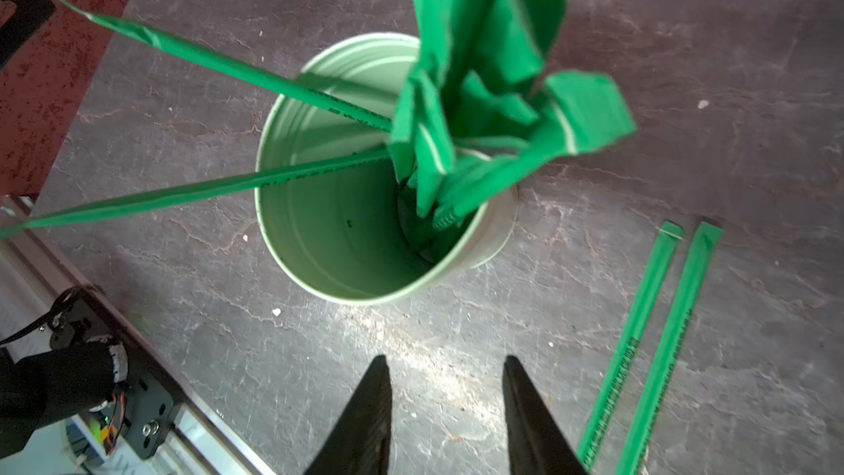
[request] From the tips of the fingers, how far is it to the straw at [671, 231]? Tell me briefly.
[reply] I estimate 21.1 centimeters.
